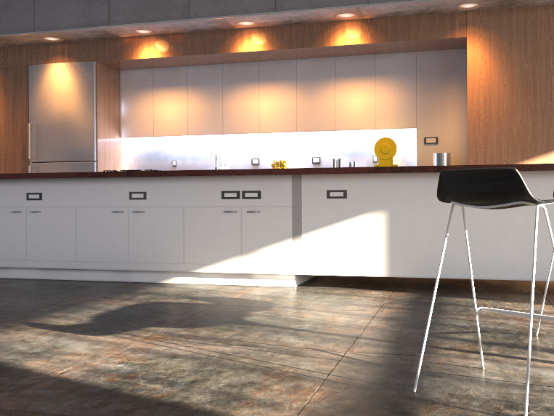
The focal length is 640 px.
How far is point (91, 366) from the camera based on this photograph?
2.82 metres

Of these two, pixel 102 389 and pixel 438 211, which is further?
pixel 438 211

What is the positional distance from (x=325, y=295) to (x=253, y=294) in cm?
55

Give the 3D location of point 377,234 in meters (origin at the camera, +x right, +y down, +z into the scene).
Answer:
(0.79, 0.21, 5.00)

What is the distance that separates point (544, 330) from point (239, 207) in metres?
2.65

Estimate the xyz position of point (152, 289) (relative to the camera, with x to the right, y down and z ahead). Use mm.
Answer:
(-996, 652, 5181)

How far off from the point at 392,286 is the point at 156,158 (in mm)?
4515

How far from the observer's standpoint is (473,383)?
2490 mm

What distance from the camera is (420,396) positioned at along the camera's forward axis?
2.35 m

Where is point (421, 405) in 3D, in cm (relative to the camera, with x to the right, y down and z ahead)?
(51, 69, 224)

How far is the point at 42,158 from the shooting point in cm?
825

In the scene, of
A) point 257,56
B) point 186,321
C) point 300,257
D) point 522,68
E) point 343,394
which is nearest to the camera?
point 343,394

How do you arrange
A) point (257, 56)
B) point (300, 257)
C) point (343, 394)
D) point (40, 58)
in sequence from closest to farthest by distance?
1. point (343, 394)
2. point (300, 257)
3. point (257, 56)
4. point (40, 58)

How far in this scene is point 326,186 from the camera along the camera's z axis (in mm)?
5115

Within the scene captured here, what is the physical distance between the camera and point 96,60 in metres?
8.08

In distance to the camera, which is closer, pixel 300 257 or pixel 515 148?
pixel 300 257

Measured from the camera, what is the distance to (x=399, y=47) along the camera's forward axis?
7.29 m

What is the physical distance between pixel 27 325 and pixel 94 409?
1.72 m

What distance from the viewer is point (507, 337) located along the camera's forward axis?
10.8 feet

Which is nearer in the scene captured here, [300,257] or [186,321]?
[186,321]

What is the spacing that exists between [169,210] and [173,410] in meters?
3.39

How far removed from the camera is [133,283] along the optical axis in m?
5.59

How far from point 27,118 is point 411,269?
5.70m
